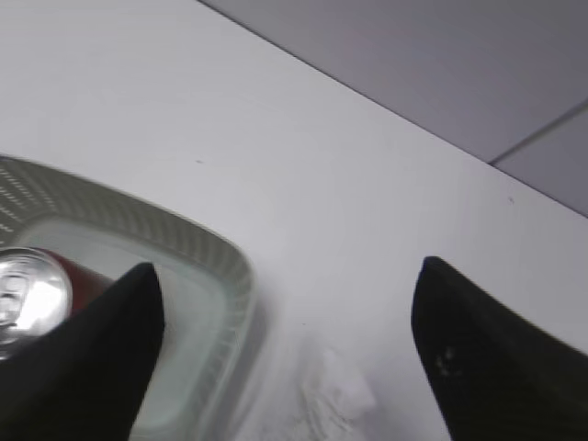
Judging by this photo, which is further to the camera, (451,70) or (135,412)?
(451,70)

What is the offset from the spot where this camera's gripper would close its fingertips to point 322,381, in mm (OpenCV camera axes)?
(19, 95, 187)

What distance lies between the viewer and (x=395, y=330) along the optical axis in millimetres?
347

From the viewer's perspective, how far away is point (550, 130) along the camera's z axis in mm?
342

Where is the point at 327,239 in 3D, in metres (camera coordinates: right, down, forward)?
(0.025, 0.029, 0.363)

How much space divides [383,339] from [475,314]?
0.269 meters

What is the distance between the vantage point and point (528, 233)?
37.4cm

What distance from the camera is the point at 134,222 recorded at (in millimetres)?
315

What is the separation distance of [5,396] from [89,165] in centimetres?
33.4

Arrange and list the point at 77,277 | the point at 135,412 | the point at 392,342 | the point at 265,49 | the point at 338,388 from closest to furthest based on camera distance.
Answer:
the point at 135,412
the point at 77,277
the point at 338,388
the point at 392,342
the point at 265,49

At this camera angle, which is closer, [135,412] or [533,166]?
[135,412]

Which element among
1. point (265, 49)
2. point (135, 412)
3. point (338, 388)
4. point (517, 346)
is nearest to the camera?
point (517, 346)

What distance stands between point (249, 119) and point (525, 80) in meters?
0.213

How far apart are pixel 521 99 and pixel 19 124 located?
0.395m

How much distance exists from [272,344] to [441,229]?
6.46 inches

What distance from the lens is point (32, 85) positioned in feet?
1.265

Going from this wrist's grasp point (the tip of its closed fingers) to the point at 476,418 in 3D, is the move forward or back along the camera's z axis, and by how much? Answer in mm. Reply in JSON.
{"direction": "back", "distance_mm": 32}

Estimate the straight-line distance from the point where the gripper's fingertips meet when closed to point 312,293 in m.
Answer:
0.235

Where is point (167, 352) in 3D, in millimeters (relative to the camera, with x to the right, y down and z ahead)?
(-91, 106, 322)

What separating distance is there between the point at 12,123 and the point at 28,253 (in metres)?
0.223

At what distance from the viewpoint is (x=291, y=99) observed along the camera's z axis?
396 millimetres

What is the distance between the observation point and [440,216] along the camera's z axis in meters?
0.374

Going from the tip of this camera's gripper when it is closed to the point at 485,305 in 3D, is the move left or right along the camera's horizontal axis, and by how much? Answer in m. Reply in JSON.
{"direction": "right", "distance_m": 0.040}

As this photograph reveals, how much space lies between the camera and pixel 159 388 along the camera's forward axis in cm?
31.5

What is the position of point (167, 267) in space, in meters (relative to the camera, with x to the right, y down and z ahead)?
(-0.097, 0.048, 0.342)

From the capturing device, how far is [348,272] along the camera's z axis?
0.357 meters

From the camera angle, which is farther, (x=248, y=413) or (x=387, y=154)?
(x=387, y=154)
